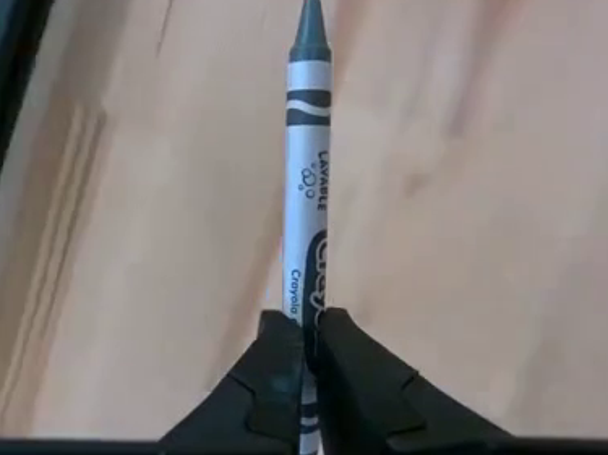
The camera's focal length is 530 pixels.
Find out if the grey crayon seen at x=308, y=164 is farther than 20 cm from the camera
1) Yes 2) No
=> 2)
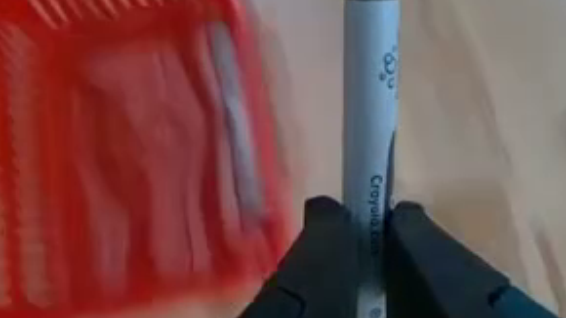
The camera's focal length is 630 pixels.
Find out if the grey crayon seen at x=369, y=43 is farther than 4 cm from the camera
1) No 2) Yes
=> 2)
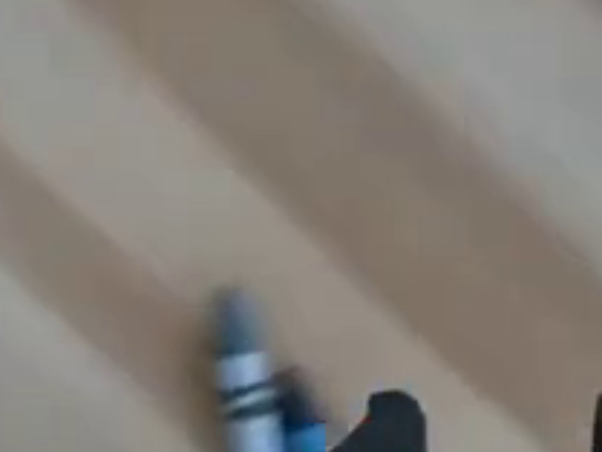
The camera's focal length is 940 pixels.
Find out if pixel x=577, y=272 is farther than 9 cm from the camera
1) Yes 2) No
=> 1)
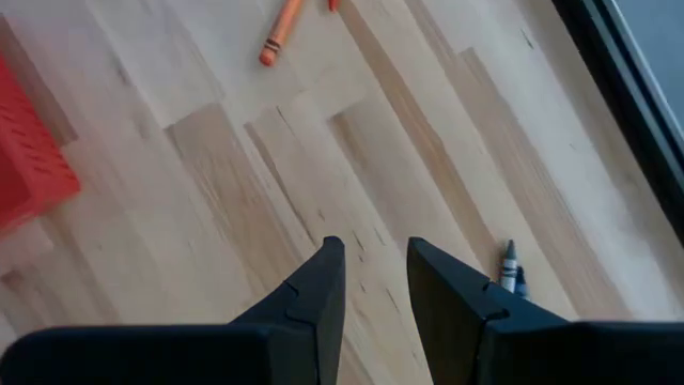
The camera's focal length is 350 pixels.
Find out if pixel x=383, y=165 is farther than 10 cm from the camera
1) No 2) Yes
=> 2)
